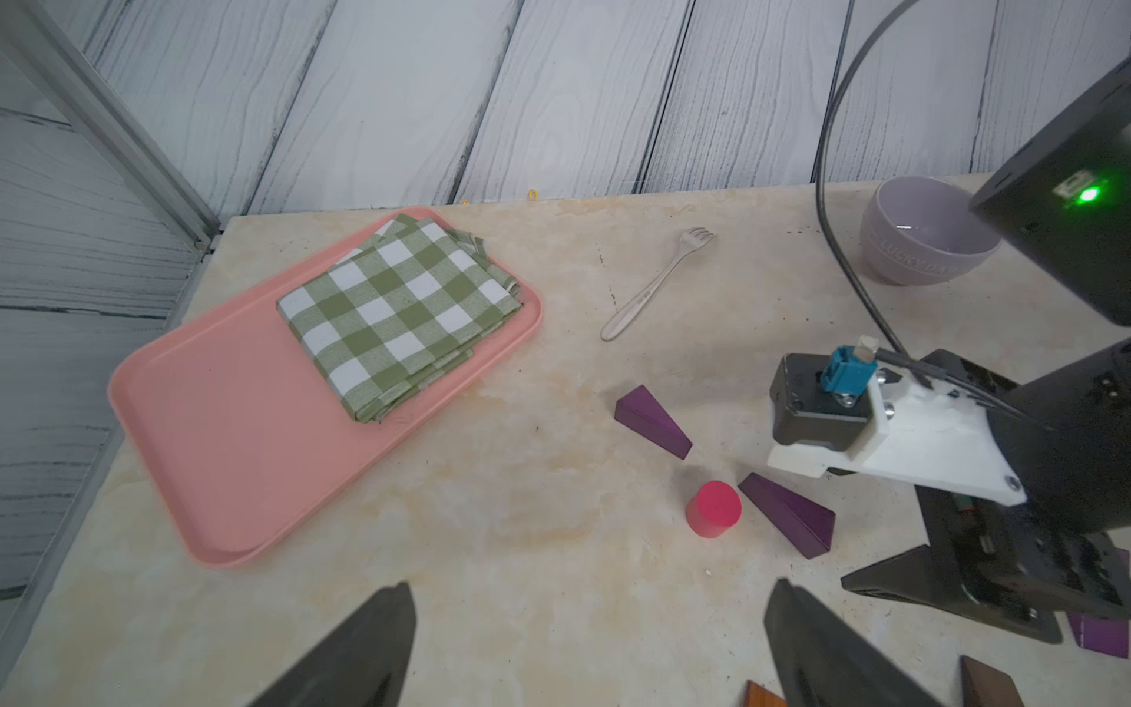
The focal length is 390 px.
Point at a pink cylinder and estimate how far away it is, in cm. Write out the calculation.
Location: (716, 504)
Endpoints: (693, 530), (734, 489)
Apparent size = √((734 - 693)² + (530 - 489)²) = 58 px
True size ≈ 3.8 cm
Depth = focal length × true size / apparent size = 390 × 3.8 / 58 = 25.6 cm
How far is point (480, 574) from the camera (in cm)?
26.4
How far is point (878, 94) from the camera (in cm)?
46.4
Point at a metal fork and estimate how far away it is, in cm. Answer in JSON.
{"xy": [697, 237], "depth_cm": 42.3}
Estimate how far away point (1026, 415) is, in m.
0.147
